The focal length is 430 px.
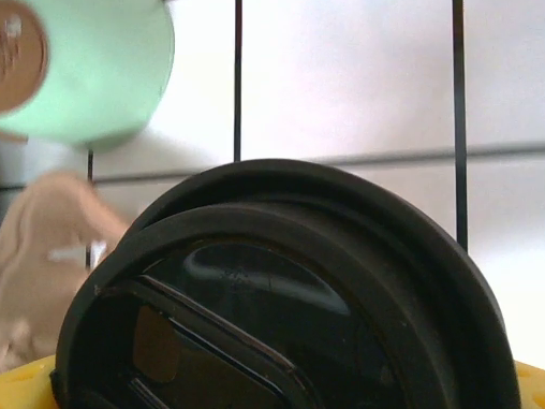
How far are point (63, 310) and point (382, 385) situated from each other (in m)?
0.221

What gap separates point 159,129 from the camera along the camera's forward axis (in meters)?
0.230

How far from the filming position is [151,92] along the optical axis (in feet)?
0.735

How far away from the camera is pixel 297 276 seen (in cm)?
6.5

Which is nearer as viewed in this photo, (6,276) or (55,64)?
(55,64)

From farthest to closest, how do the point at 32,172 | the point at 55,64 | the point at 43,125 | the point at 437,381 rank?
1. the point at 32,172
2. the point at 43,125
3. the point at 55,64
4. the point at 437,381

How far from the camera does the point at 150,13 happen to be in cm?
21.5

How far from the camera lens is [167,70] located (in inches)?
8.96

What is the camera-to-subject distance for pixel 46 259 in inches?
8.55

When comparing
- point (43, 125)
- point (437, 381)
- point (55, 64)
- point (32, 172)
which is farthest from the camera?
point (32, 172)

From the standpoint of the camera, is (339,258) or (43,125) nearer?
(339,258)

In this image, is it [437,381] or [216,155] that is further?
[216,155]

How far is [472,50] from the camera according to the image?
0.558ft

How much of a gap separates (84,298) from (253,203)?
35 millimetres

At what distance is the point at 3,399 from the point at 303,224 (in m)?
0.058

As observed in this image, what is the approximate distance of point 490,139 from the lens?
165mm

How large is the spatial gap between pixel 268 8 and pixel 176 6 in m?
0.057

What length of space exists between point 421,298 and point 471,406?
0.017 meters

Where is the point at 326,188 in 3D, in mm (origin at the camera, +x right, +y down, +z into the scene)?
(9, -3, 72)

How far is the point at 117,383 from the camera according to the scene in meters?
0.077

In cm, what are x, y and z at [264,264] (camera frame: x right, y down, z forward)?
(-0.1, 1.0, 6.7)

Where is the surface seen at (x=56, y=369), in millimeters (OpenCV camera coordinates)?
(-41, 32, 78)

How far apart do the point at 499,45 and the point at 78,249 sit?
22.8cm
